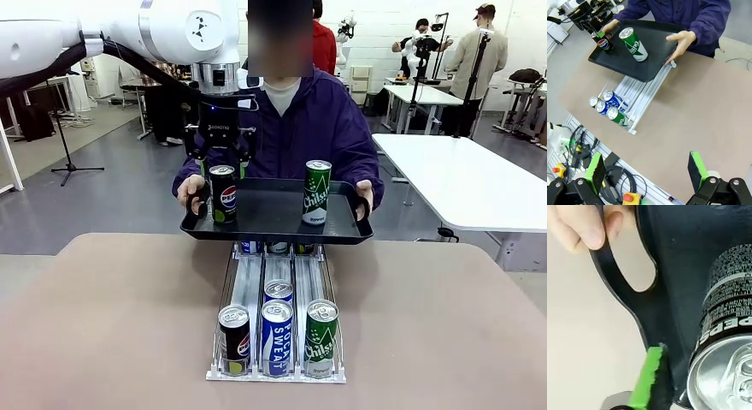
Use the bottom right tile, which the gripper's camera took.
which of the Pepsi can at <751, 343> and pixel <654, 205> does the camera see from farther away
Pixel <654, 205>
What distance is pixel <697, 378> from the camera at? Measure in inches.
5.4 inches
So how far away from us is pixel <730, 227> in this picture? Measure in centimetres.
25.6 centimetres
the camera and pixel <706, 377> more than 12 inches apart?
No
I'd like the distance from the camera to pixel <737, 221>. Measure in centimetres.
25.2 centimetres
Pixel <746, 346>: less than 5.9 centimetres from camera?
No
